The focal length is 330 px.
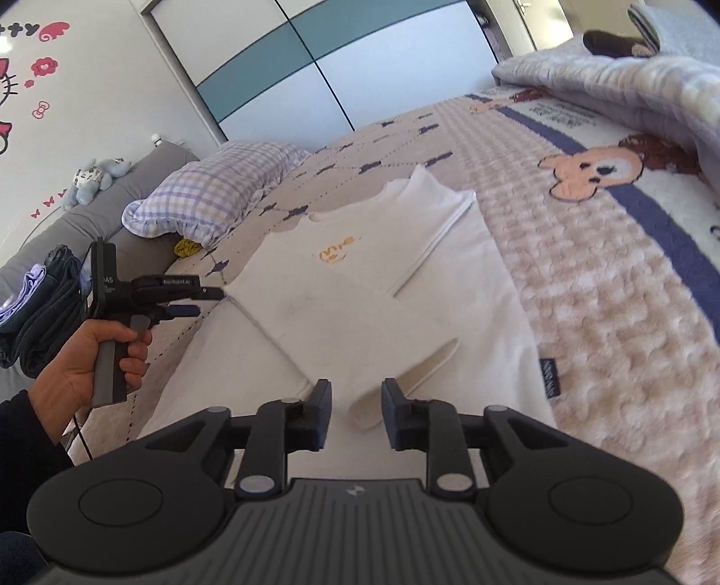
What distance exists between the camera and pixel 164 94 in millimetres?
1428

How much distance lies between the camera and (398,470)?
157mm

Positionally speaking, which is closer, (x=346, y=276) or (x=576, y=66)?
(x=346, y=276)

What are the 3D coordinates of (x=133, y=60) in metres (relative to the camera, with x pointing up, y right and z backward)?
(1.407, -1.267, -1.202)

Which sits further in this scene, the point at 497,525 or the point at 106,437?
the point at 106,437

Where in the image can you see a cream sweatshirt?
[360, 288]

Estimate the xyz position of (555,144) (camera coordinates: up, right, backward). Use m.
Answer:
(0.224, 0.280, -0.364)

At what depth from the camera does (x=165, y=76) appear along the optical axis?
1.436 metres

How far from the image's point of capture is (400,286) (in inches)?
10.94

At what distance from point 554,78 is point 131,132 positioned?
1721 mm

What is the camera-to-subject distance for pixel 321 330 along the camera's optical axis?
0.270 metres

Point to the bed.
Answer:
(585, 279)

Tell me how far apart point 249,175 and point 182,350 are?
82.0cm

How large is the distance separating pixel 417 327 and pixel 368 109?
172.8 cm

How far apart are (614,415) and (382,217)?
34.1 cm

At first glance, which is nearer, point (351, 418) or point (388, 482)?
point (388, 482)

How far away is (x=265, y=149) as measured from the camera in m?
1.203

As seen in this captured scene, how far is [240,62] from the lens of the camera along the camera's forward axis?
1475 mm

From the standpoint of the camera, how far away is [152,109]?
4.425 ft
